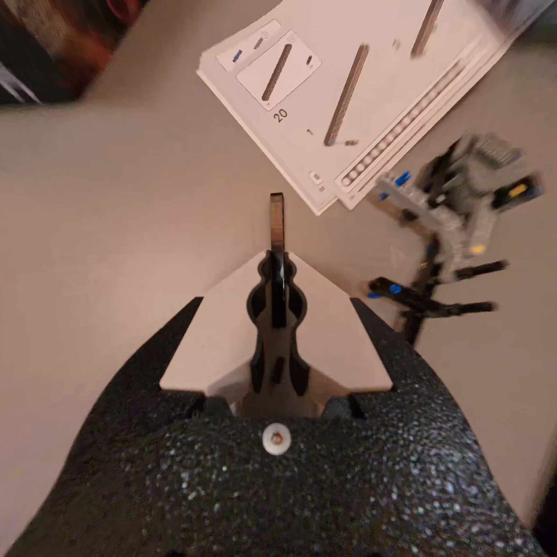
[request] Estimate the extra distance from the camera to the surface at column 49, row 252 compared with the surface at column 247, row 300. A rough figure will do.
[reply] 4 centimetres
[request] Compute the norm of the vector from the surface at column 49, row 252 to the surface at column 288, row 410. A rough figure will do.
[reply] 17 centimetres
[request] Between the surface at column 381, row 72 and the surface at column 66, row 222, how far is it? A rough figure will do.
[reply] 23 centimetres
[request] What distance is the surface at column 255, row 204 from the camera at? A rough figure will do.
[reply] 16 centimetres
[request] Work out how far the surface at column 381, row 72 is from the camera's viewpoint. A rough figure will do.
[reply] 17 centimetres
[request] is the surface at column 288, row 410 further away than 20 centimetres from cam
(Y/N)
[reply] N
[request] How far are the surface at column 255, row 204 and the surface at column 350, row 287 from each other? A rough figure will do.
[reply] 9 centimetres
[request] Distance of the surface at column 66, row 222 from the lens? A rough figure will do.
[reply] 14 centimetres
